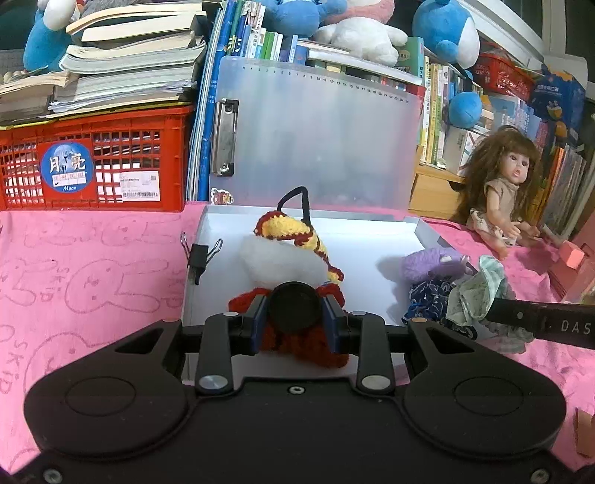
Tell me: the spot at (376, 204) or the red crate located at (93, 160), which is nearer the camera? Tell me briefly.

Going with the red crate located at (93, 160).

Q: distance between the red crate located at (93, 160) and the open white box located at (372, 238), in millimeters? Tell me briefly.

Close to 399 mm.

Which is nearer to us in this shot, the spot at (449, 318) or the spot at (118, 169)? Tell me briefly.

The nearer one is the spot at (449, 318).

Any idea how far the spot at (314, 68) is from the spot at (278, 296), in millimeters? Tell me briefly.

Close to 316 mm.

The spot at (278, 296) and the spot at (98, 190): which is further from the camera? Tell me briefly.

The spot at (98, 190).

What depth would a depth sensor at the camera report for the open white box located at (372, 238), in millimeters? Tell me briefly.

Roughly 354 mm from the viewpoint.

